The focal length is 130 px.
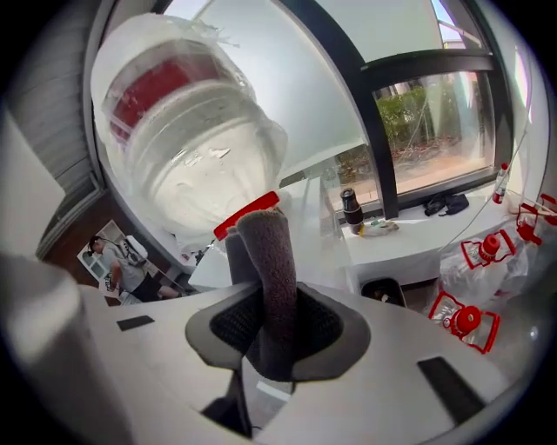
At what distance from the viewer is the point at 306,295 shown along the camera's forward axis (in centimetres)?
8.4

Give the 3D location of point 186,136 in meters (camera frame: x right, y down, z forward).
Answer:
(-0.097, -0.087, 0.108)

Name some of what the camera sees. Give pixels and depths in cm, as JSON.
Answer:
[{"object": "bottle", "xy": [187, 140], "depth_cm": 10.9}, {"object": "cloth", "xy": [267, 253], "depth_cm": 9.2}]

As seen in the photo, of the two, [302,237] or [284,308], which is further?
[302,237]

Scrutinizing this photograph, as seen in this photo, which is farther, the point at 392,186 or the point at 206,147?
the point at 392,186

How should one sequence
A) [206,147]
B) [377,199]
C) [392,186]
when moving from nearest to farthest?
[206,147] → [392,186] → [377,199]

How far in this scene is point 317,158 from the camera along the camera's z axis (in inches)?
24.75

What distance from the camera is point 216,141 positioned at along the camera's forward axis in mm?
124

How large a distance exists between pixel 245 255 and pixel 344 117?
67.4 cm

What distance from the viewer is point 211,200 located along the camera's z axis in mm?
155

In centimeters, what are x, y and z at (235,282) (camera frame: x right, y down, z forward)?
(-3.7, 5.2, 10.1)

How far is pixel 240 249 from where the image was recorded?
10.1 centimetres

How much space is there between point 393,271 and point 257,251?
73.7 centimetres

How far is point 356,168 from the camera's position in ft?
2.024

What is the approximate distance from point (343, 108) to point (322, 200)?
1.719ft

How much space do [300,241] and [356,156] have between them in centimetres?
64.9

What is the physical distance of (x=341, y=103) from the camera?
423 mm

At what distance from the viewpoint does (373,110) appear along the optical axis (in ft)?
1.147
